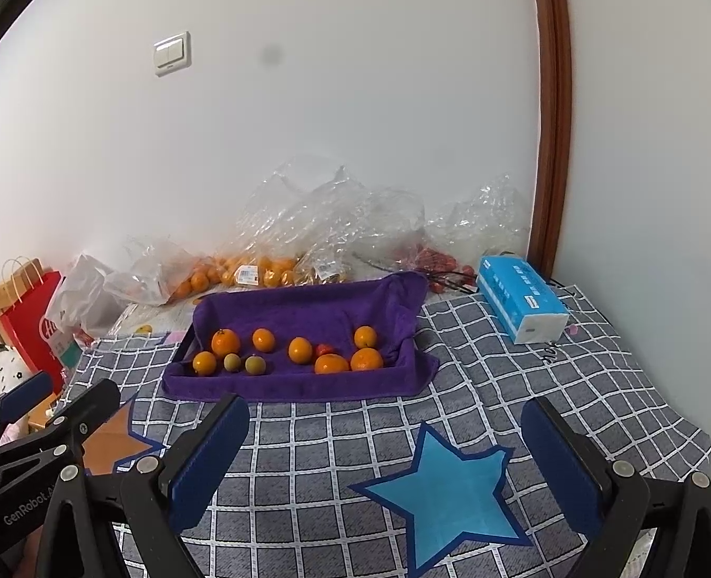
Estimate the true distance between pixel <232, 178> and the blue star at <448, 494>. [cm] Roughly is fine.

Close to 66 centimetres.

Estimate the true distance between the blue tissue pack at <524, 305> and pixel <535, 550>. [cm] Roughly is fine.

Close to 31 centimetres.

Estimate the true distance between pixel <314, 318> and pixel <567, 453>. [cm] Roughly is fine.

Close to 46 centimetres.

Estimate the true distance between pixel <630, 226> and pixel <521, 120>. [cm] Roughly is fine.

Close to 33 centimetres.

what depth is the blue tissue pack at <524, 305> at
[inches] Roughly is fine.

About 16 inches.

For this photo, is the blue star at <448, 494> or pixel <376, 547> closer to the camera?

Pixel <376, 547> is closer.

